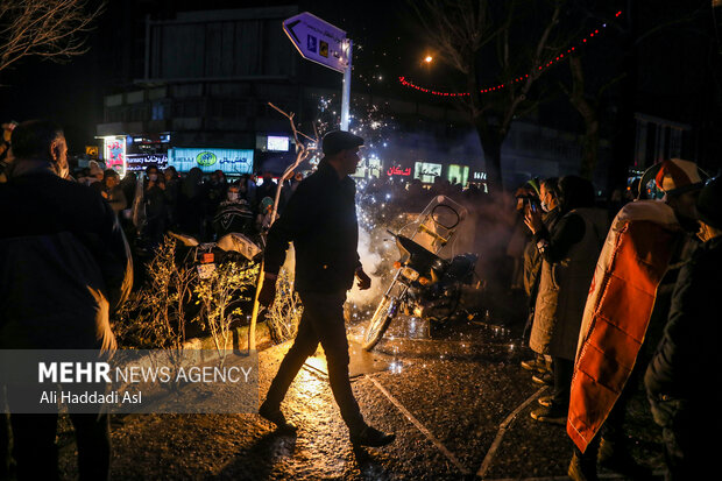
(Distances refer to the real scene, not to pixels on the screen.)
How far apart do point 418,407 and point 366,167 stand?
70.6ft

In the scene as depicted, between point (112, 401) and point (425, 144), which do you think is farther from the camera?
point (425, 144)

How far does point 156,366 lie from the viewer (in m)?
4.32

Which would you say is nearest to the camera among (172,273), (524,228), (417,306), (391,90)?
(172,273)

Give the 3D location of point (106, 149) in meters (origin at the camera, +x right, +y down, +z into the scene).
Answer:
(-17.00, -6.07, 32.38)

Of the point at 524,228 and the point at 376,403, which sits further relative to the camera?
the point at 524,228

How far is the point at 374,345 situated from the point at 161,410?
2.41 metres

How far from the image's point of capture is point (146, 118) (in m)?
29.4

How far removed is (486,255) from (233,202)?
5.29 m

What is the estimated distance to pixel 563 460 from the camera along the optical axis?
345 cm

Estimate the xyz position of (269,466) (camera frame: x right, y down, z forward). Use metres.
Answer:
(-0.60, 1.49, 3.20)

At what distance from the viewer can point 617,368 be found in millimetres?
2961

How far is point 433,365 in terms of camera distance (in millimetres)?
5207

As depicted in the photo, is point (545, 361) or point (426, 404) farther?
point (545, 361)

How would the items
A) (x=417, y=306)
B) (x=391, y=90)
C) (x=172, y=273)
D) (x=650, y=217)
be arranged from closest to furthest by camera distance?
1. (x=650, y=217)
2. (x=172, y=273)
3. (x=417, y=306)
4. (x=391, y=90)

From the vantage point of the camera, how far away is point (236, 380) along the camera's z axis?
181 inches

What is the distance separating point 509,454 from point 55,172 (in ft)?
11.0

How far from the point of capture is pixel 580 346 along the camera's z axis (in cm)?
321

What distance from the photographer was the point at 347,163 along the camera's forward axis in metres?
3.57

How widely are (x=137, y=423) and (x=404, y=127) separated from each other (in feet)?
86.6

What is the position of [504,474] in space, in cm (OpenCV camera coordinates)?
(96, 156, 322)

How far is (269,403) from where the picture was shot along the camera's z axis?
3660 millimetres

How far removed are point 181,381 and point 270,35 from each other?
24.6 metres
